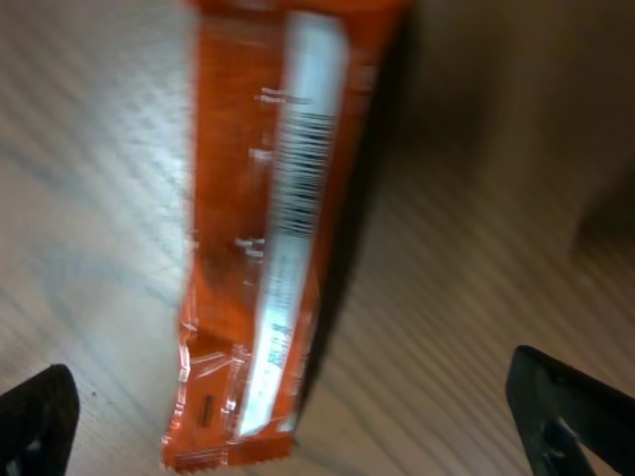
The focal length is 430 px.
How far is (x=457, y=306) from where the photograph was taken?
0.460 ft

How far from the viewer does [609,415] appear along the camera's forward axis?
70mm

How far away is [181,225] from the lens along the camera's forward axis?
0.482 feet

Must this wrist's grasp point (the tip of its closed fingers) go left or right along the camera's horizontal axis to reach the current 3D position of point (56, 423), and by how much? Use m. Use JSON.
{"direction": "left", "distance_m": 0.045}

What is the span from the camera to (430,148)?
120 mm

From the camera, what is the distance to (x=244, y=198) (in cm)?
11.1

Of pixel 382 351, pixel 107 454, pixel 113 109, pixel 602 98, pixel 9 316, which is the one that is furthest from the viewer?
pixel 107 454

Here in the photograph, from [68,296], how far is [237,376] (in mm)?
86

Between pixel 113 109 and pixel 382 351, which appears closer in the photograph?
pixel 113 109

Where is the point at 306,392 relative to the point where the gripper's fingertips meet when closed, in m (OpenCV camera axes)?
(0.003, 0.026, 0.075)

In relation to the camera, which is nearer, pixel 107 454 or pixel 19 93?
pixel 19 93

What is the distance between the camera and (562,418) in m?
0.08

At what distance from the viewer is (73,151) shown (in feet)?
0.46

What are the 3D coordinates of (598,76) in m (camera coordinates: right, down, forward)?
(0.066, -0.038, 0.106)

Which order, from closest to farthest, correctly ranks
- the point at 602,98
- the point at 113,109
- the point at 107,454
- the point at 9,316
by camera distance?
1. the point at 602,98
2. the point at 113,109
3. the point at 9,316
4. the point at 107,454

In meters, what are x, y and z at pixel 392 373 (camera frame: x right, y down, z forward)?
(0.027, 0.049, 0.157)

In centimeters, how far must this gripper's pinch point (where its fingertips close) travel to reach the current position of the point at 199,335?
5.3

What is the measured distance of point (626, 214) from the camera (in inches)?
4.68

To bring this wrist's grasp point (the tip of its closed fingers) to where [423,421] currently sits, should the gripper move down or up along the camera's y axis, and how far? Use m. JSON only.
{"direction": "down", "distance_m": 0.034}

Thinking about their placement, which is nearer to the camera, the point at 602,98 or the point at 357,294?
the point at 602,98

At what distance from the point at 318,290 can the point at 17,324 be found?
0.15m

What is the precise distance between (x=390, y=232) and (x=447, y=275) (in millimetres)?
22

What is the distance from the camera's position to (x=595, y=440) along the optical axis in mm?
73

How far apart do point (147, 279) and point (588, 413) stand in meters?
0.14

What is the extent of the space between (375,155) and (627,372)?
0.10 m

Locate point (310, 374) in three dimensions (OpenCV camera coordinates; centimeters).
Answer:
(-0.3, 5.3, 16.6)

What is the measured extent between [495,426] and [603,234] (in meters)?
0.08
